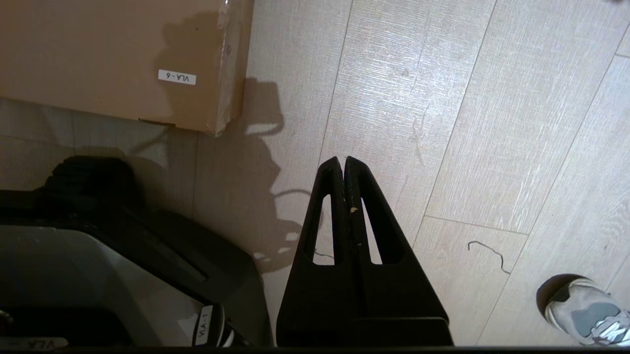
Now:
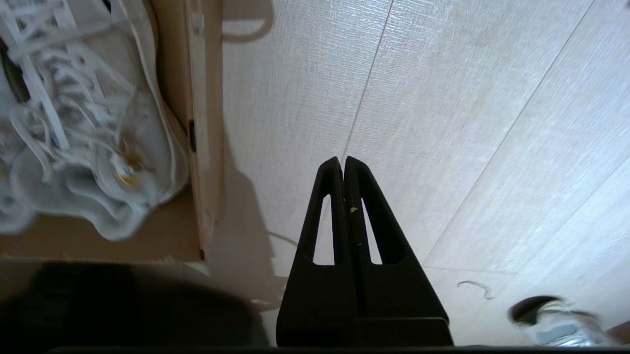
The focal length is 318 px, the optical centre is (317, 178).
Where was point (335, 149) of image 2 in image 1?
[330, 64]
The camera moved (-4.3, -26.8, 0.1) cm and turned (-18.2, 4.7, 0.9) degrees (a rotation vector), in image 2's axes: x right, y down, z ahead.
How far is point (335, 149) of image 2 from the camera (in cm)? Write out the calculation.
Match in image 1: (330, 64)
Lens distortion: small
Without the rotation = (330, 64) rotated by (18.2, -4.7, -0.9) degrees = (301, -70)
Shift in y = -70 - 149 = -219 px
Pixels from centre = -70 - 178 = -248 px
Depth = (focal length * move down - pixels from centre * move ahead) / shift = (318 * (-26.8) - (-248) * 0.1) / (-219) = (-8522.4 - (-24.8)) / (-219) = -8497.6 / (-219) = 38.8 cm
